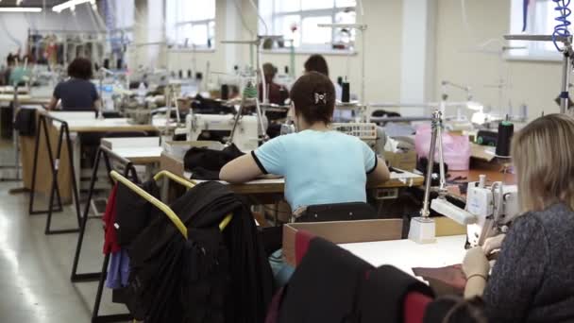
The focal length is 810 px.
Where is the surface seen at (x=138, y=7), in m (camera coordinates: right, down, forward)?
(-2.59, -2.68, 14.15)

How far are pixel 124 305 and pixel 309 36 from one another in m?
6.62

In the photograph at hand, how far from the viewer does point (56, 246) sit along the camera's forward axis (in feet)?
15.5

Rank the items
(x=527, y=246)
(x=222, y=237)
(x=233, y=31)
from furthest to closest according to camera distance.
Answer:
(x=233, y=31), (x=222, y=237), (x=527, y=246)

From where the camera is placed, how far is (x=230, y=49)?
1162 cm

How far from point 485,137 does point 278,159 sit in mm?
2200

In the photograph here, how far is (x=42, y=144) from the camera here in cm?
613

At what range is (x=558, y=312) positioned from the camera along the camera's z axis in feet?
5.20

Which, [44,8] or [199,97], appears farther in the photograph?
[44,8]

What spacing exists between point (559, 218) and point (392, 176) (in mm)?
1848

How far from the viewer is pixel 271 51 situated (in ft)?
34.9

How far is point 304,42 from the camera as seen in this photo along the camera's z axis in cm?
988

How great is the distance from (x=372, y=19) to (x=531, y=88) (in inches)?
94.7

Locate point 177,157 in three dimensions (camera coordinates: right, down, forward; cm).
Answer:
(-48, -2, 357)

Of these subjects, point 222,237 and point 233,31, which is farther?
point 233,31

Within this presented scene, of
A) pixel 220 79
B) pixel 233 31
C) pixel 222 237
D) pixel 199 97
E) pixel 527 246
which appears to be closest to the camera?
pixel 527 246

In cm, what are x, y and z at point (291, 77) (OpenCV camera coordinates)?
(4, -85, 830)

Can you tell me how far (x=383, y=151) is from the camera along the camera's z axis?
3.76 m

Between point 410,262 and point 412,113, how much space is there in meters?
5.50

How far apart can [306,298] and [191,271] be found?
0.59 m

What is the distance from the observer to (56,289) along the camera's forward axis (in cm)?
392

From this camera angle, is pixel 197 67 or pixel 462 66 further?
pixel 197 67

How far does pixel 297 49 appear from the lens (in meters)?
9.95
